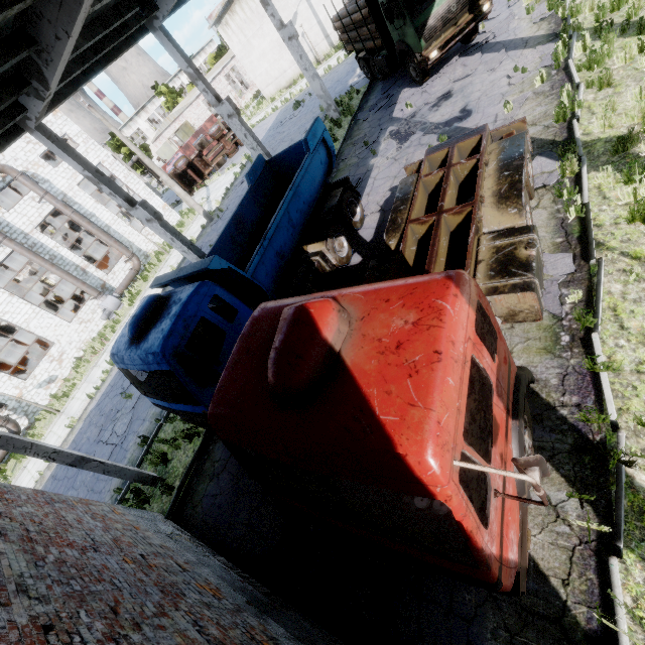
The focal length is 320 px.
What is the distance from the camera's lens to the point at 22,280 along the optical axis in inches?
2562

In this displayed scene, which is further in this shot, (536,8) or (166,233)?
(536,8)

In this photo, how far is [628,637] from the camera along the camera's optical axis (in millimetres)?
3367

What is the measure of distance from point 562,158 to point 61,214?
1804 inches

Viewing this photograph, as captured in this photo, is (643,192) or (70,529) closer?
(70,529)

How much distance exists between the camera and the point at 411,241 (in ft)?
22.4

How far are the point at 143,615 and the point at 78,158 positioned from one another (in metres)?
10.6

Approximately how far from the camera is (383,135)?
13.9 m

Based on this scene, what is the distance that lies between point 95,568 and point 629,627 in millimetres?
6476

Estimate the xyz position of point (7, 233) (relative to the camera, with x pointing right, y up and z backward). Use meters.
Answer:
(-20.57, 5.83, -21.06)

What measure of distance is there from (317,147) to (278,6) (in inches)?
1185

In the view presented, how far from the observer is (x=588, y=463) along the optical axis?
4379mm

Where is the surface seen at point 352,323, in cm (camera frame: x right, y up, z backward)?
(28, 0, -305)

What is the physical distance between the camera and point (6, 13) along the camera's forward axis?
4.96 meters

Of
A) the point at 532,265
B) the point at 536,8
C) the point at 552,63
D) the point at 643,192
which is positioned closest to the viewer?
the point at 532,265

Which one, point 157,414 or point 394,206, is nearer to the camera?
point 394,206

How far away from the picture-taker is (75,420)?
16656 mm

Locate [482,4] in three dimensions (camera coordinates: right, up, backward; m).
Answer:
(5.92, 11.78, -11.95)

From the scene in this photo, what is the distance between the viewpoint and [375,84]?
18266mm

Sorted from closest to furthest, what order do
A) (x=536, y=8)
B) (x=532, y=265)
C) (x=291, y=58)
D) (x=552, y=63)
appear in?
(x=532, y=265) → (x=552, y=63) → (x=536, y=8) → (x=291, y=58)

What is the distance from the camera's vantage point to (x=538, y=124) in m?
8.59

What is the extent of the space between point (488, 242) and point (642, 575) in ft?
15.4

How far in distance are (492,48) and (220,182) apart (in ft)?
72.8
